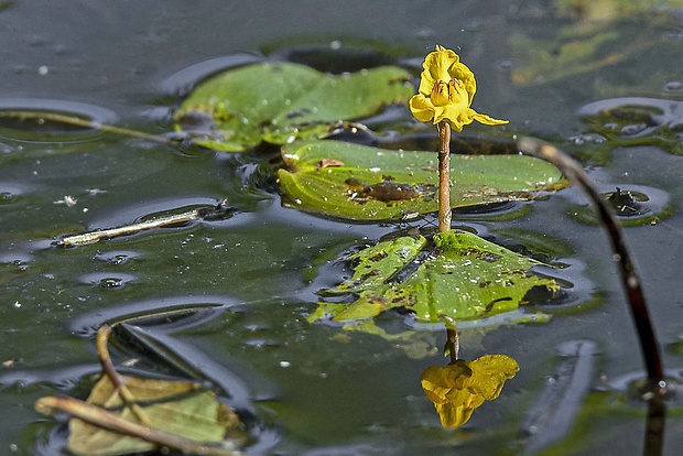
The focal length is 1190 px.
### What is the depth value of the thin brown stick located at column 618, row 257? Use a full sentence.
In camera coordinates, the thin brown stick located at column 618, row 257 has a depth of 0.242 m.

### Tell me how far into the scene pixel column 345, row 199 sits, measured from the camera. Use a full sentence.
Along the camera's viewing axis, pixel column 345, row 199 is 0.338 m out.

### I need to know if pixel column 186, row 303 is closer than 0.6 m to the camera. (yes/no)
yes

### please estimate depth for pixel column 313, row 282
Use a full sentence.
In camera coordinates, pixel column 313, row 282 has a depth of 0.307 m.

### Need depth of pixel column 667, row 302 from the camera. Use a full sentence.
From the lens, pixel column 667, row 302 is about 0.291 m away.

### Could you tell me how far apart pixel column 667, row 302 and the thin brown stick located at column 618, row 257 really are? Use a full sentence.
The estimated distance from the thin brown stick located at column 618, row 257 to pixel column 667, row 302 is 0.055 m.

